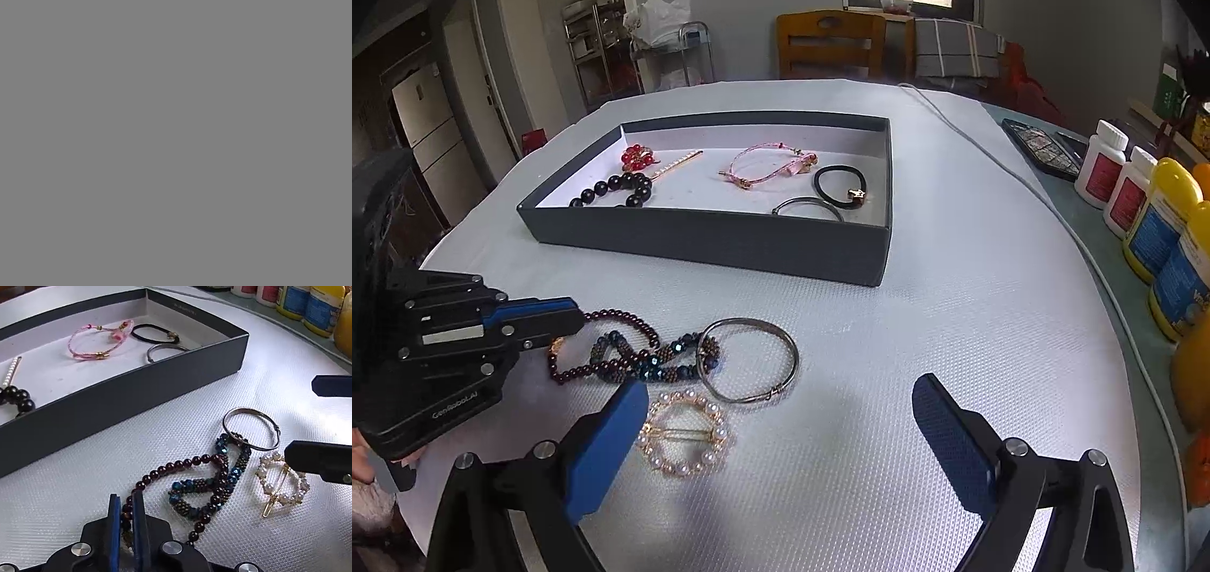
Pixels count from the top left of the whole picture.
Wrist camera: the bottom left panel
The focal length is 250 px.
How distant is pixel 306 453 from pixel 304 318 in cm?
37.6

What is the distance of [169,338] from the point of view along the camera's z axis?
263 millimetres

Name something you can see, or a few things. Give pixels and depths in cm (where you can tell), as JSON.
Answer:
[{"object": "silver bangle", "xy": [251, 425]}, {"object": "blue beaded bracelet", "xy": [211, 484]}, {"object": "round pearl hair clip", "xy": [283, 484], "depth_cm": 14.9}, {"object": "dark open box", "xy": [88, 413], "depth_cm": 14.6}, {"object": "dark red bead bracelet", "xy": [169, 467]}]

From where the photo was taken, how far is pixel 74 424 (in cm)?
14.4

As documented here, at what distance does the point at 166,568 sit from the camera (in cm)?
7.2

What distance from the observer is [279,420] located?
0.193m

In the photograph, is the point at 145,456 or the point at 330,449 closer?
the point at 330,449

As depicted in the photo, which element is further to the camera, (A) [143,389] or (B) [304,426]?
(B) [304,426]

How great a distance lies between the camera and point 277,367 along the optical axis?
0.254 m

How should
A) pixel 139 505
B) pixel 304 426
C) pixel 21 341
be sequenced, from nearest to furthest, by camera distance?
pixel 139 505 < pixel 304 426 < pixel 21 341

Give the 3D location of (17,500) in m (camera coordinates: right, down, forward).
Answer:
(-0.094, 0.043, 0.122)

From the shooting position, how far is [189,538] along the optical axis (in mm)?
120

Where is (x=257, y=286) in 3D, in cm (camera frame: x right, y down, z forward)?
(17.8, -28.5, 42.2)

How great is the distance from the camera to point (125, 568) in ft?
0.352

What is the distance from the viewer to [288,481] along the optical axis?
152mm

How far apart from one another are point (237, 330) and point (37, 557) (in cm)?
23.4

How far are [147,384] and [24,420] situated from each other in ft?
0.272

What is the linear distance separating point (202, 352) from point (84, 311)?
169 millimetres
